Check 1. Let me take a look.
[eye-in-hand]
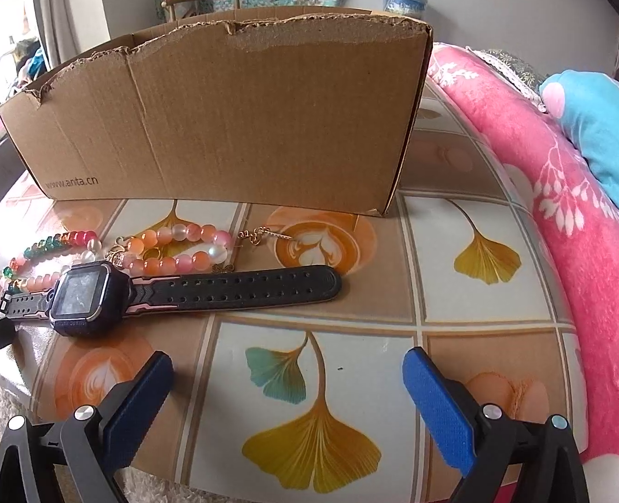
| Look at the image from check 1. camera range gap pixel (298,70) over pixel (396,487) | 0.027 metres. |
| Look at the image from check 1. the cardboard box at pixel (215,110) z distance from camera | 0.124 metres. |
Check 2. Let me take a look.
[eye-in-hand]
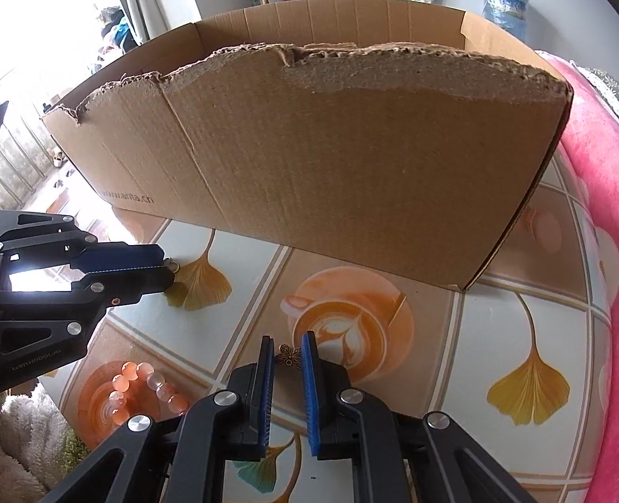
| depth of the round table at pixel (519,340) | 0.109 metres. |
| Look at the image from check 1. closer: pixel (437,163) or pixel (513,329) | Pixel (513,329). |
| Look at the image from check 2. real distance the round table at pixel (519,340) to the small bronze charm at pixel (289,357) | 0.118 metres. |
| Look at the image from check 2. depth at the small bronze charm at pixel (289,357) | 0.124 metres. |
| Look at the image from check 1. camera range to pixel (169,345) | 0.112 metres. |
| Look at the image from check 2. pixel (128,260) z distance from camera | 0.140 metres. |
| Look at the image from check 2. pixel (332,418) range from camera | 0.072 metres. |
